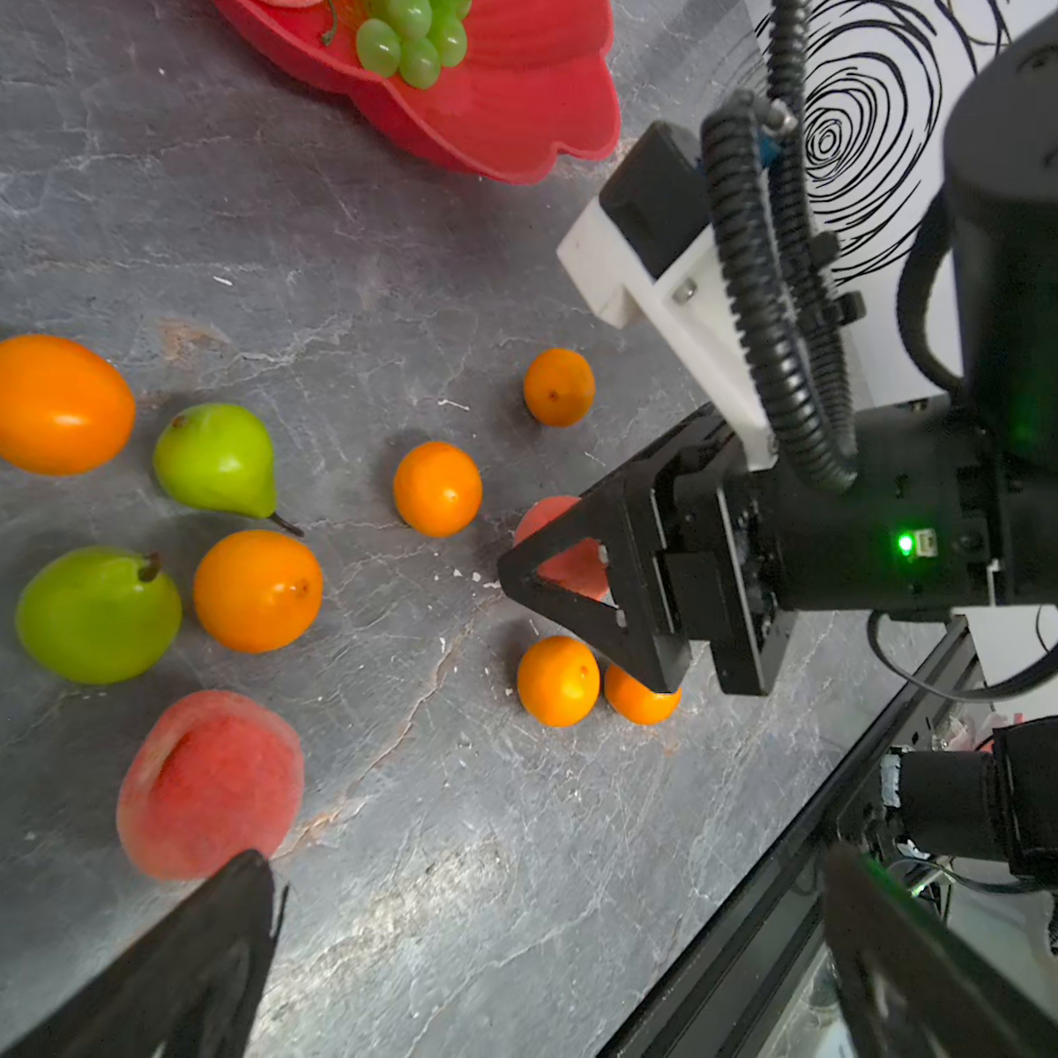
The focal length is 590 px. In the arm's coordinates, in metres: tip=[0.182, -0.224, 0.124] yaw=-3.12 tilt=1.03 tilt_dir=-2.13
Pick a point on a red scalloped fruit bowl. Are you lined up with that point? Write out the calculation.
Red scalloped fruit bowl: pixel (525, 104)
Where the gripper would land if lowered straight down: (290, 817)
Offset right in the picture ~ 0.068 m
Offset up in the picture ~ 0.311 m
Picture right, in the arm's axes = (cos(yaw), sin(yaw)) = (cos(-3.12), sin(-3.12)) = (-1.000, -0.022)
Picture up, in the arm's axes = (-sin(yaw), cos(yaw)) = (0.022, -1.000)
Move = offset right * picture right + offset up * picture up = 0.068 * (-1.000, -0.022) + 0.311 * (0.022, -1.000) = (-0.061, -0.312) m
New position = tip + move = (0.182, -0.224) + (-0.061, -0.312) = (0.121, -0.536) m
Length of the move = sqrt((-0.061)**2 + (-0.312)**2) = 0.318 m
Lined up (within 0.02 m)? 0.318 >= 0.02, so no
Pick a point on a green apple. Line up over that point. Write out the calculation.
Green apple: pixel (101, 604)
Where the gripper would land if lowered straight down: (290, 817)
Offset right in the picture ~ -0.059 m
Offset up in the picture ~ 0.046 m
Picture right, in the arm's axes = (cos(yaw), sin(yaw)) = (cos(-3.12), sin(-3.12)) = (-1.000, -0.022)
Picture up, in the arm's axes = (-sin(yaw), cos(yaw)) = (0.022, -1.000)
Move = offset right * picture right + offset up * picture up = -0.059 * (-1.000, -0.022) + 0.046 * (0.022, -1.000) = (0.060, -0.045) m
New position = tip + move = (0.182, -0.224) + (0.060, -0.045) = (0.242, -0.269) m
Length of the move = sqrt(0.060**2 + (-0.045)**2) = 0.075 m
Already lined up (within 0.02 m)? 0.075 >= 0.02, so no
